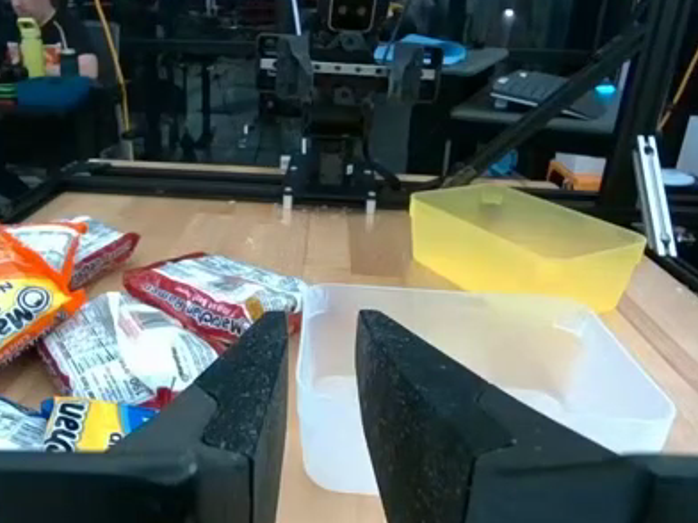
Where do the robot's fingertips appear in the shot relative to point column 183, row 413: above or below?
above

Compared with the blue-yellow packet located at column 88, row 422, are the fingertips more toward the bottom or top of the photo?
top

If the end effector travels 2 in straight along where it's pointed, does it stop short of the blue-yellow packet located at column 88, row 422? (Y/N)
Y

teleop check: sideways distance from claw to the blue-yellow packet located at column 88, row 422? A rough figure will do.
left: 4 in

